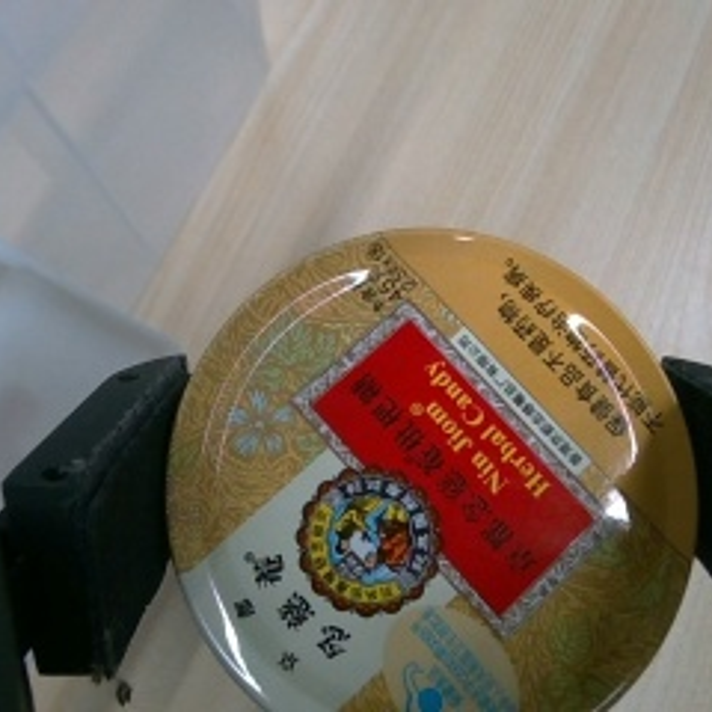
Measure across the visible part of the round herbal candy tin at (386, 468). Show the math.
Real span ≈ 6.6 cm
Opposite edges: (170, 468), (692, 468)
Apparent span = 692 - 170 = 522 px
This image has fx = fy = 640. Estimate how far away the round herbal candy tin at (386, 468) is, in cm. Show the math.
Depth = focal length × real span / apparent span = 640 × 6.6 / 522 = 8.1 cm
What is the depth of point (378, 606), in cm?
7.7
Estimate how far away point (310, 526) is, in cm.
7.8
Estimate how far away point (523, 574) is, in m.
0.077
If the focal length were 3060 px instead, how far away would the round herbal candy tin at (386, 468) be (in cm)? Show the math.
Depth = focal length × real span / apparent span = 3060 × 6.6 / 522 = 38.7 cm
